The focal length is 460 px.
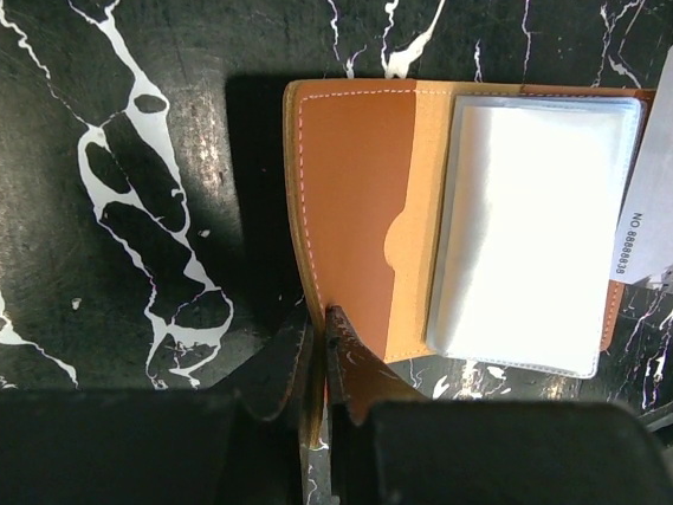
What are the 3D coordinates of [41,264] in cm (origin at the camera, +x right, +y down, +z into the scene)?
(-7.6, 0.3, 11.6)

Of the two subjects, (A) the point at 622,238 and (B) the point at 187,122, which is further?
(A) the point at 622,238

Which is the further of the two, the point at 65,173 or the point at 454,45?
the point at 454,45

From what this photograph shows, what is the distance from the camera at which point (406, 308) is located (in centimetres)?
17.4

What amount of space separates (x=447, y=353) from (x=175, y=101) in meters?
0.128

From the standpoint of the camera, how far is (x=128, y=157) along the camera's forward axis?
4.60 inches

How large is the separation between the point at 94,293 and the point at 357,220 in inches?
3.13

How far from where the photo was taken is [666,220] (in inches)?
6.35

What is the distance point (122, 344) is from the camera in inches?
5.20

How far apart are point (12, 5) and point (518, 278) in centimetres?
16.2

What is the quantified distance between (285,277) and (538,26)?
0.409 feet

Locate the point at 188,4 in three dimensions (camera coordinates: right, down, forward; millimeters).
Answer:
(-36, -61, 112)

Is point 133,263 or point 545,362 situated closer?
point 133,263

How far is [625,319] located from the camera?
256 mm

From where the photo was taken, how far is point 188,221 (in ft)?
0.424

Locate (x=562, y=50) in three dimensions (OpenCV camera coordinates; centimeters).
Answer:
(8.4, -7.5, 17.2)

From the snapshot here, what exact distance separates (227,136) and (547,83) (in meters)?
0.122

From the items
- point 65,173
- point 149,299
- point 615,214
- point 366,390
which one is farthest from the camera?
point 615,214

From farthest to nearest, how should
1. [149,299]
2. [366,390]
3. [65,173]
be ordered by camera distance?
[149,299] > [65,173] > [366,390]

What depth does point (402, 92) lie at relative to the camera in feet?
0.463

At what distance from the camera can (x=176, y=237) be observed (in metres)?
0.129

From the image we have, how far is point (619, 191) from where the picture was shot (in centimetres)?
15.4
